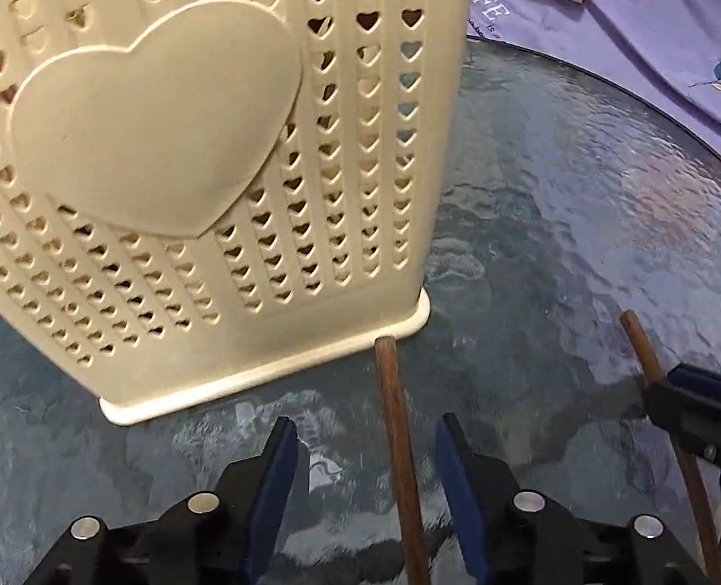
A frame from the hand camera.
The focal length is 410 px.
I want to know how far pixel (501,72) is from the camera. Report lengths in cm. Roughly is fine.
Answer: 34 cm
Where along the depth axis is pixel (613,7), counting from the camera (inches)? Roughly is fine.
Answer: 18 in
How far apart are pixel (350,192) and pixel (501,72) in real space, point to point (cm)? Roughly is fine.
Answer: 34 cm
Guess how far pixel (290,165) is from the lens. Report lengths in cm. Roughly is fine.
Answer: 9 cm
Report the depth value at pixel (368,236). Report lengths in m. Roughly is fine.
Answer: 0.11 m
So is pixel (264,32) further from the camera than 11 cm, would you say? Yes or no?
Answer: no
